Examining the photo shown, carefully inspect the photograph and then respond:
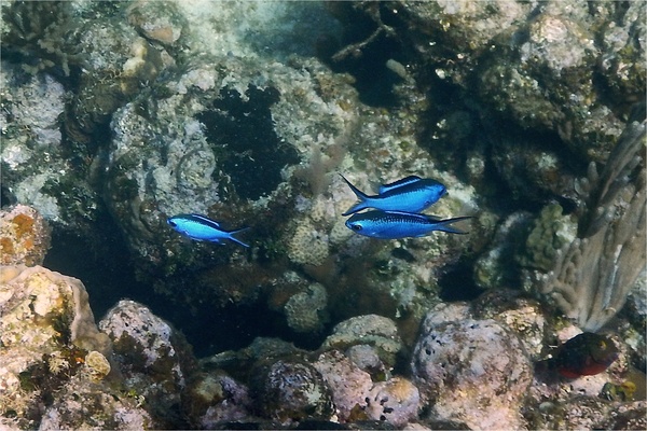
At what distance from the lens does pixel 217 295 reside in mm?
5973

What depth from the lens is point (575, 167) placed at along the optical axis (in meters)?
5.30

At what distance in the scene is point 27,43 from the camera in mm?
6746

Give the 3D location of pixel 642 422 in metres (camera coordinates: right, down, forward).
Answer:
(2.24, 1.46, 3.64)

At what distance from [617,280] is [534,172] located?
1312 millimetres

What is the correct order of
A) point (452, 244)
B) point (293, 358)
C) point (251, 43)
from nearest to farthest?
1. point (293, 358)
2. point (452, 244)
3. point (251, 43)

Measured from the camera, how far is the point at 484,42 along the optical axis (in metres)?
5.58

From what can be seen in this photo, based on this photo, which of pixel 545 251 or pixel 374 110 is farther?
pixel 374 110

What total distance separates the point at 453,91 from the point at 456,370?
11.9 feet

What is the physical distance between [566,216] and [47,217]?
6437mm

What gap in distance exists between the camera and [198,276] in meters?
5.97

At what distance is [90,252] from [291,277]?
10.4ft

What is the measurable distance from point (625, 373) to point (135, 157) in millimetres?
5396

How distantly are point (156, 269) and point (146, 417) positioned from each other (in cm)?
349

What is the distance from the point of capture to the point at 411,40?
19.5 ft

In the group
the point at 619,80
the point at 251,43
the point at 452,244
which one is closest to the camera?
the point at 619,80

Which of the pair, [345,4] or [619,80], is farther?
[345,4]

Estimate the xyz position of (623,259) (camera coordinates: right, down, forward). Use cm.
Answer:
(284, 41, 490)

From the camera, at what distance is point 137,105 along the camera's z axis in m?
6.17

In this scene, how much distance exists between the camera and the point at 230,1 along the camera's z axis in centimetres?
827

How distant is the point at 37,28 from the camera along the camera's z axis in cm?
675

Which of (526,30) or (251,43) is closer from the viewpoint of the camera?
(526,30)

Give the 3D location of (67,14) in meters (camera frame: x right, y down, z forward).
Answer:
(-3.48, -2.73, 7.05)
